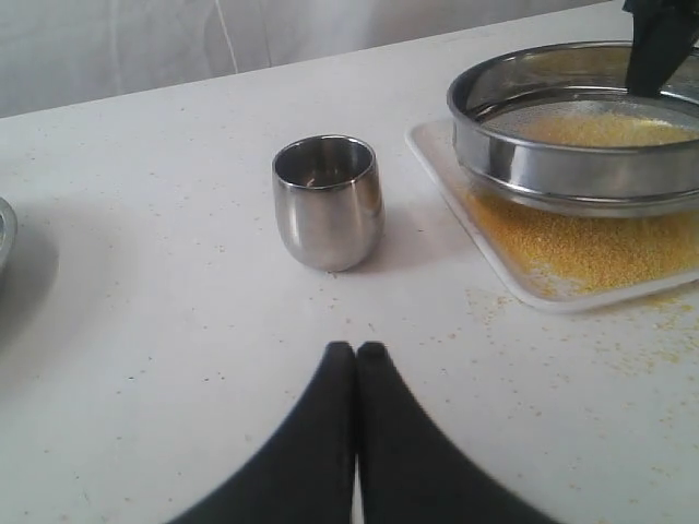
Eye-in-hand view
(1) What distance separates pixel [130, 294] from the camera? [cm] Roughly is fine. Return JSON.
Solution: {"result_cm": 37}
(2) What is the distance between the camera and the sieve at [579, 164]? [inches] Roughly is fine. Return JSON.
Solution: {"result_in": 12}
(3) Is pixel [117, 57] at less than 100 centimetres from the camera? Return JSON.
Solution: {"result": true}
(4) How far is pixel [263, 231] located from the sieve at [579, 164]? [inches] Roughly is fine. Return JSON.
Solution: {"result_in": 9}
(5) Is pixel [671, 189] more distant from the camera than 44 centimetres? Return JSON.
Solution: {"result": false}
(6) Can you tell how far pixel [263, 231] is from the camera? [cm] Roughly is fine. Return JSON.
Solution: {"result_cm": 42}
